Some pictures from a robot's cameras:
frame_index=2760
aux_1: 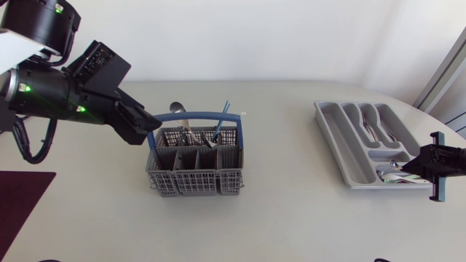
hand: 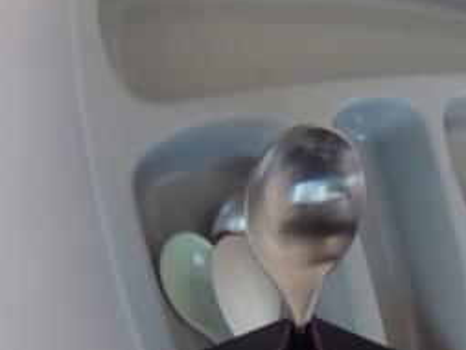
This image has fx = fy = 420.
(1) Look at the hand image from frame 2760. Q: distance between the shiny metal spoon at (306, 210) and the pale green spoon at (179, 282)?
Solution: around 6 centimeters
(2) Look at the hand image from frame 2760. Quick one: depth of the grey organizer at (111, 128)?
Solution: around 12 centimeters
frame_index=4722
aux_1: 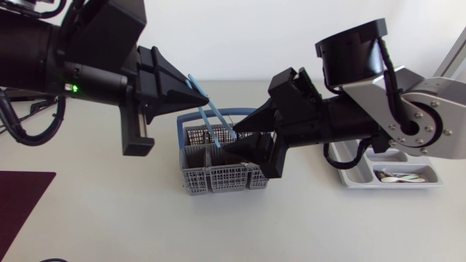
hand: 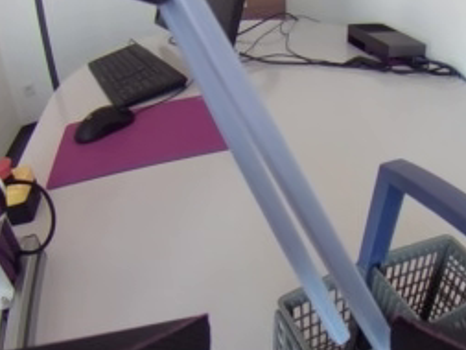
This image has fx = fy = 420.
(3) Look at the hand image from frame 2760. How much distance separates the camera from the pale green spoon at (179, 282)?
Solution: around 14 centimeters
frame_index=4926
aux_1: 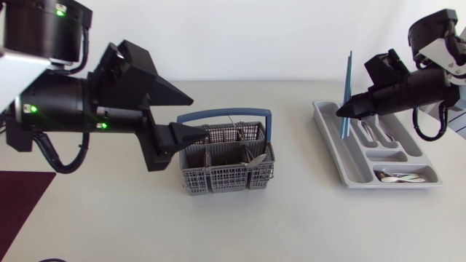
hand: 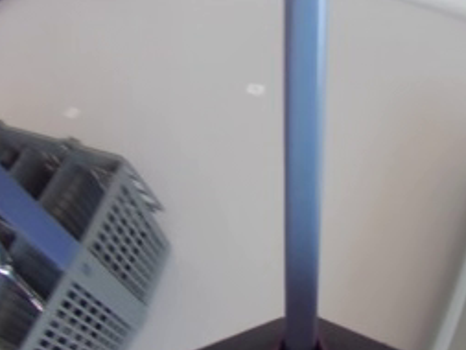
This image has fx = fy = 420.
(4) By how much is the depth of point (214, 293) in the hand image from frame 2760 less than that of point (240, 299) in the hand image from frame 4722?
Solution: 28 centimeters
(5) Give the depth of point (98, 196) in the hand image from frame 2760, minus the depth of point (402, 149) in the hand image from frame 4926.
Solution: -26 centimeters
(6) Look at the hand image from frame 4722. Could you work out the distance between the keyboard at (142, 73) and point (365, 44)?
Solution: around 59 centimeters
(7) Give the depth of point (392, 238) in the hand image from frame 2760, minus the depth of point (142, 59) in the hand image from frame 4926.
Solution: -38 centimeters
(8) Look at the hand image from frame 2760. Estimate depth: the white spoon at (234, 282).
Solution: around 14 centimeters
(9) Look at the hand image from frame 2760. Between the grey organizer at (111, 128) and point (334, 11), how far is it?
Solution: around 14 centimeters
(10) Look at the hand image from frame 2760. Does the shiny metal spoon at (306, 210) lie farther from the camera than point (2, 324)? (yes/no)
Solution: no
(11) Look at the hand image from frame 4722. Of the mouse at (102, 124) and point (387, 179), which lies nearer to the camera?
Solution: point (387, 179)
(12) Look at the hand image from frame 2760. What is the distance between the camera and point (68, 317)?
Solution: around 13 centimeters
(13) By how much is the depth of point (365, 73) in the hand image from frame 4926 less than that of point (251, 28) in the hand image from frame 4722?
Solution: 92 centimeters
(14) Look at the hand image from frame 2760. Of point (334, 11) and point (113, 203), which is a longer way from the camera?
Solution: point (334, 11)
